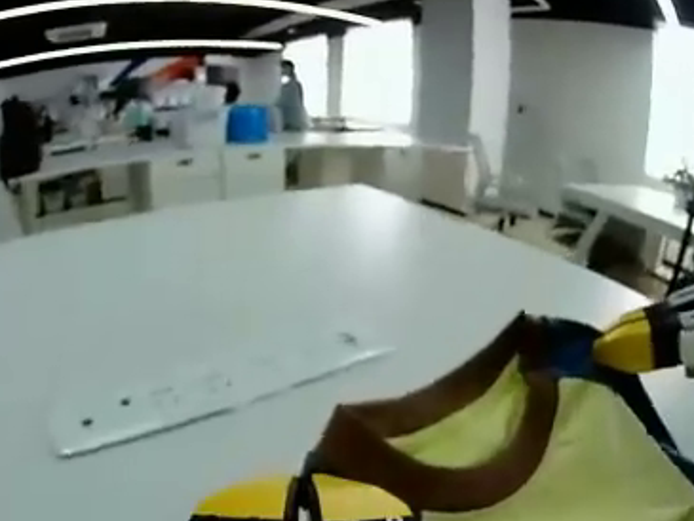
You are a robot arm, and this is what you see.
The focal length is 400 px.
Depth of the template located at column 206, row 394 from the viewer? Measure in metres. Return JSON. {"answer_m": 0.27}
Please estimate how far the point at column 360, row 172 lies from the template located at column 206, row 394. Measure in metres. Return JSON. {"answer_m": 2.71}
Depth estimate for the point at column 385, row 2, please. Measure in metres. Return JSON. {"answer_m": 4.33}
Measure the point at column 223, row 310 to the point at column 385, row 2, straight line. Measure in metres. Return JSON. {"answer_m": 5.18}
Guess how far the point at column 282, row 179 is from the lens. Measure in metres. Return JSON. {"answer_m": 2.30}
What's the distance from my viewpoint to the point at column 46, row 10? Measure in metres. Return JSON. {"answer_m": 2.93}
